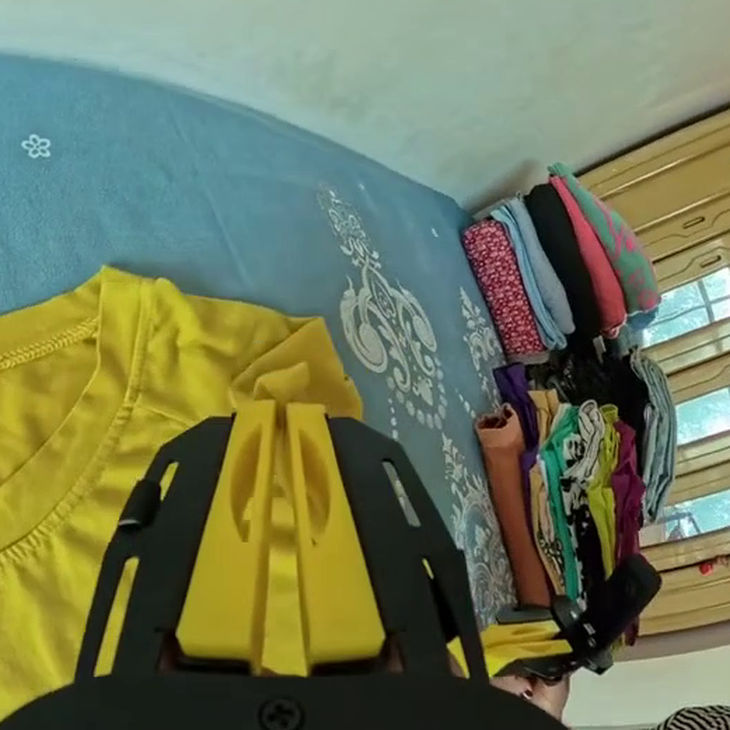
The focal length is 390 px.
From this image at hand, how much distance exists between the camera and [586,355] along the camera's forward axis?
47.49 inches

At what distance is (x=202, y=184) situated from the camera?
394mm

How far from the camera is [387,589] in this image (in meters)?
0.068

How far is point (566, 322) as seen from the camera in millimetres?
1143

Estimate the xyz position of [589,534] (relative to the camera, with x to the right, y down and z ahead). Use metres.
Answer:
(0.445, 0.300, 0.659)

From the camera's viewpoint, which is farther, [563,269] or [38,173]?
[563,269]

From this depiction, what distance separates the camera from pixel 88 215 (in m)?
0.268

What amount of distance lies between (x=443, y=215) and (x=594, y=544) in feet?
3.213

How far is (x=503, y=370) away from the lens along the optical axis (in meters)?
1.041

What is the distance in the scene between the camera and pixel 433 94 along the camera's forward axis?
2.558 ft

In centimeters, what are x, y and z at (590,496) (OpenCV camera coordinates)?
(40.7, 21.2, 62.2)

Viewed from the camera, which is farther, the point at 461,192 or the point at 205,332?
the point at 461,192

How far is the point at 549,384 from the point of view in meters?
1.194

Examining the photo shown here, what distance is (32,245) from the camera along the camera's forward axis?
220 mm

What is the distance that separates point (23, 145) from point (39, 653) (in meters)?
0.402

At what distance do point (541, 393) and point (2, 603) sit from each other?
107.0 centimetres

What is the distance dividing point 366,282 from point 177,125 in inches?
13.80

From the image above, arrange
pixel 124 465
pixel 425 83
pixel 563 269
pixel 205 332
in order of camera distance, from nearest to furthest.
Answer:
pixel 124 465 → pixel 205 332 → pixel 425 83 → pixel 563 269

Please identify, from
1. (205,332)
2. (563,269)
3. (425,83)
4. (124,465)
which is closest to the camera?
(124,465)

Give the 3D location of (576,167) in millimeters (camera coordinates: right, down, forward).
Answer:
(929, -846, 1493)

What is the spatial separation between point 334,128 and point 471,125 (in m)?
0.417

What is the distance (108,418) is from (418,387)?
47.8 centimetres

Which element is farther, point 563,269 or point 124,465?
point 563,269
